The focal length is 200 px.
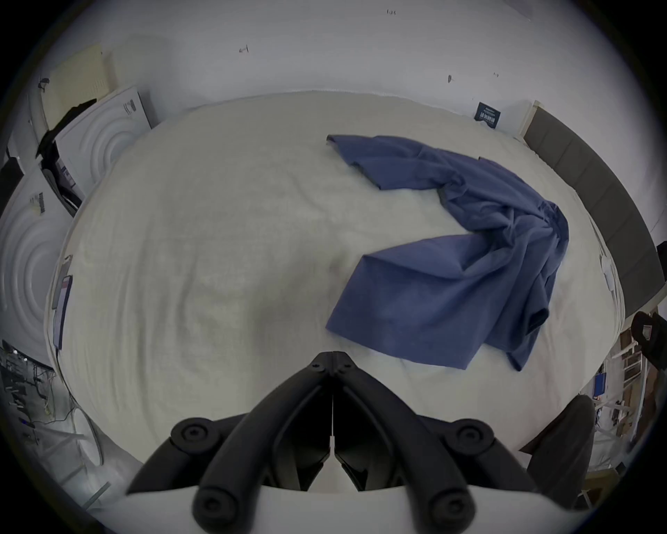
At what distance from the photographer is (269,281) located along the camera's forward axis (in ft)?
0.599

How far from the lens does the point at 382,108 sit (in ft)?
1.535

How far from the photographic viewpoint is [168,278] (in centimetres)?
17.6

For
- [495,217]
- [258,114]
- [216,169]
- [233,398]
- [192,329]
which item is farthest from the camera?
[258,114]

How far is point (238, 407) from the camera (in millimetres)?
128

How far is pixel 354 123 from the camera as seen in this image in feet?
1.217

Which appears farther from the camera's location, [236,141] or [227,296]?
[236,141]

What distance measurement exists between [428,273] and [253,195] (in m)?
0.231

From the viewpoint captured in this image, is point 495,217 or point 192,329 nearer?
point 192,329

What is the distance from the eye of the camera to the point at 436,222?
229 mm

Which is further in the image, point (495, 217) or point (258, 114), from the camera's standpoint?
point (258, 114)

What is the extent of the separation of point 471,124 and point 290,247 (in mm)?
947

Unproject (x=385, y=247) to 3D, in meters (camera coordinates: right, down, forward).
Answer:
(0.055, -0.022, 0.207)

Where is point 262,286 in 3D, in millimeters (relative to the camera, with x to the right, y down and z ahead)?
(-68, 18, 180)

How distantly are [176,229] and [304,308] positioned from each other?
0.208 meters

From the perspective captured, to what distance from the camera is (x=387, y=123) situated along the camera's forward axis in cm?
38.9

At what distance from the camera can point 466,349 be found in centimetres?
15.2

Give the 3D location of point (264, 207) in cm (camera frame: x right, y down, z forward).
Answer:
(-8.6, -7.5, 22.7)

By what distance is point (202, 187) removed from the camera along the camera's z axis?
0.248 m

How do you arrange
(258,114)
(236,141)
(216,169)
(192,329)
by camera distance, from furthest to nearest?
(258,114) → (236,141) → (216,169) → (192,329)

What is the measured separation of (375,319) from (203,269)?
0.183m

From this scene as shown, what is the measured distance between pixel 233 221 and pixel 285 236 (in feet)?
0.235

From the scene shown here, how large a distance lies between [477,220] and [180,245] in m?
0.391
